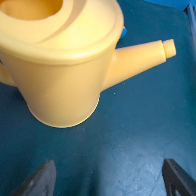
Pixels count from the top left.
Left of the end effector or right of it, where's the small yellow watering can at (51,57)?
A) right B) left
B
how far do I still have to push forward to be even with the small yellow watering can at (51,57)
6 millimetres.
